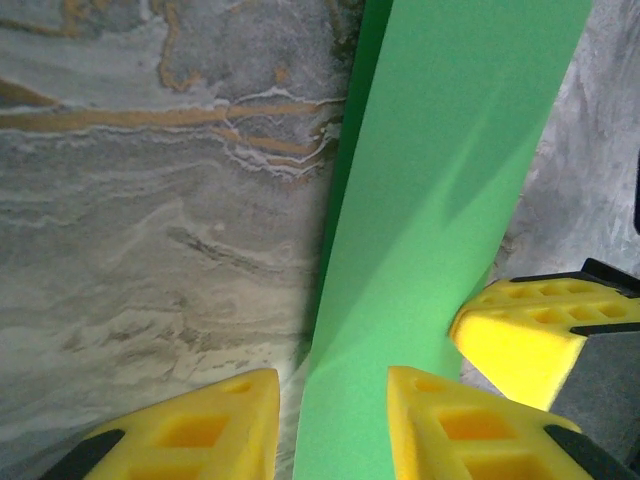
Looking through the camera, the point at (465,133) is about 0.111 m away.
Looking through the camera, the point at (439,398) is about 0.073 m away.
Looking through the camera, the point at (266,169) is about 0.072 m away.
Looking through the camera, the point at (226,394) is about 0.077 m away.
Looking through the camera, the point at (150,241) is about 0.062 m away.
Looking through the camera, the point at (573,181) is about 0.203 m away.
